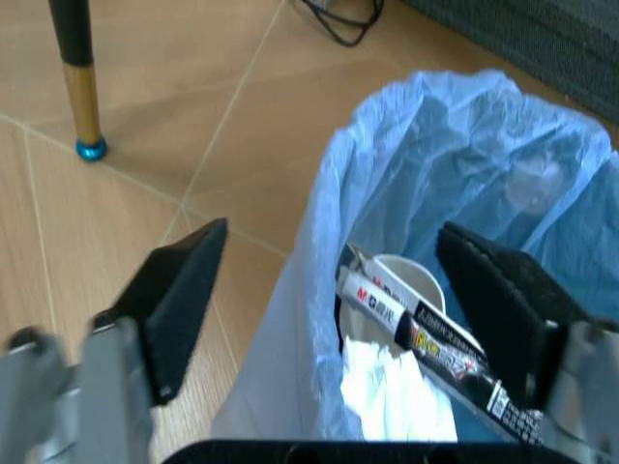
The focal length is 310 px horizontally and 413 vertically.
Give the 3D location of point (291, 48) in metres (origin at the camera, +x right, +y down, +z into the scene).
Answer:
(-0.028, -0.248, 0.559)

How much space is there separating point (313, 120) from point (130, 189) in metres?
0.274

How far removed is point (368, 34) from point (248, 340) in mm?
529

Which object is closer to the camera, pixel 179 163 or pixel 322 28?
pixel 179 163

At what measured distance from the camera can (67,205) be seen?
35.0 centimetres

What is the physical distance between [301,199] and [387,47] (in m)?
0.363

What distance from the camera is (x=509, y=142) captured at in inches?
8.25

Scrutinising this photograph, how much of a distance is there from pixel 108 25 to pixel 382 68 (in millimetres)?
467

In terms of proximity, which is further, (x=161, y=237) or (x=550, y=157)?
(x=161, y=237)

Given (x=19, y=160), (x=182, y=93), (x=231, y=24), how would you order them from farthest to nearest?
(x=231, y=24) → (x=182, y=93) → (x=19, y=160)

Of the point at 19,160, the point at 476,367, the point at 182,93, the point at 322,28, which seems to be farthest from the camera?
the point at 322,28

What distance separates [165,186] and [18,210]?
147 mm

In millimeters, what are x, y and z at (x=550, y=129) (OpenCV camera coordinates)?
(157, -51, 201)

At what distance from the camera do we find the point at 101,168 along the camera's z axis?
37.8 cm

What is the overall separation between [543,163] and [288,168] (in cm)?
30.5

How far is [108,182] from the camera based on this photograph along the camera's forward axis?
373mm

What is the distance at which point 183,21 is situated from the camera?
0.519 m

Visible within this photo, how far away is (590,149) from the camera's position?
0.197 m

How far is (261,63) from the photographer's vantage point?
20.71 inches

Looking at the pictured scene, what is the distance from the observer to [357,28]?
0.637 meters

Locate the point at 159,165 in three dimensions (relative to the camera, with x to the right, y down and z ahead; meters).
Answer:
(-0.190, -0.065, 0.400)

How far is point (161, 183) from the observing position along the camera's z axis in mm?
390

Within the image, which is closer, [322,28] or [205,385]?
[205,385]
